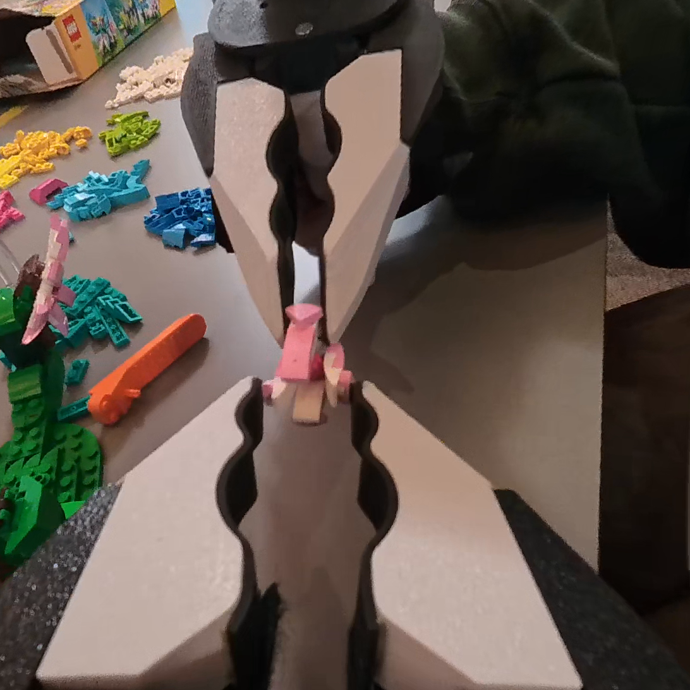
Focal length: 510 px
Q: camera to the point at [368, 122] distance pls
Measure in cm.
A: 17.5 cm
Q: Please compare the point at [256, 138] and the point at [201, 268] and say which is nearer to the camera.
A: the point at [256, 138]
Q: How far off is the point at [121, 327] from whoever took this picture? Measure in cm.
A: 28.3 cm
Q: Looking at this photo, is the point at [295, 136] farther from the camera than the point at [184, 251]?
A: no
